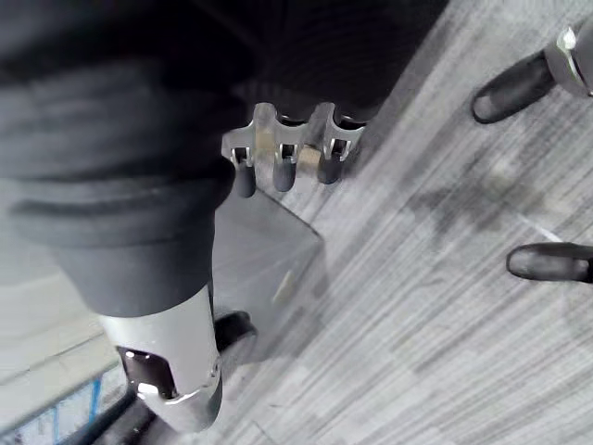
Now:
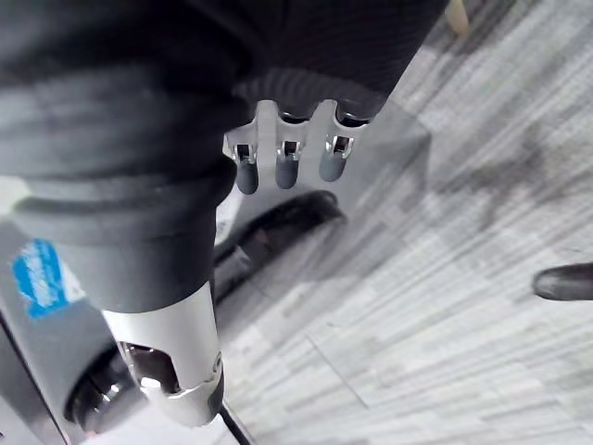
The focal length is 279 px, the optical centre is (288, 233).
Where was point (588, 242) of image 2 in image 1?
[454, 318]
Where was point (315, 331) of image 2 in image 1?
[260, 414]
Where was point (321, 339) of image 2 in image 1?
[268, 423]
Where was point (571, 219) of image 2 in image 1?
[437, 300]
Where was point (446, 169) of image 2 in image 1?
[341, 262]
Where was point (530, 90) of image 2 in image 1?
[386, 206]
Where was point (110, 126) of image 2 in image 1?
on the gripper
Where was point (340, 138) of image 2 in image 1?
on the gripper
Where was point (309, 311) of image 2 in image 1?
[253, 395]
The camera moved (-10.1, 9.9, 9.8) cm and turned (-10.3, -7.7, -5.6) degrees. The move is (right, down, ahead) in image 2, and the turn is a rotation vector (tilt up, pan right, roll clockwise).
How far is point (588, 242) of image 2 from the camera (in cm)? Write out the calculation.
Same point in image 1: (454, 318)
Lens distortion: too large to triangulate
Depth by eye ≈ 47.4 cm
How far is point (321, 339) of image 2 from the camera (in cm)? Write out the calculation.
Same point in image 1: (268, 423)
Lens distortion: small
With the camera's turn undone = (268, 423) rotated by (10.3, 7.7, 5.6) degrees = (291, 356)
Parallax in x = 291 - 321 = -30 px
Pixels from centre = 291 - 288 = 3 px
Depth = (focal length * move right - pixels from centre * move ahead) / parallax = (279 * (-10.1) - 3 * 9.8) / (-30) = (-2817.9 - 29.4) / (-30) = -2847.3 / (-30) = 94.9 cm
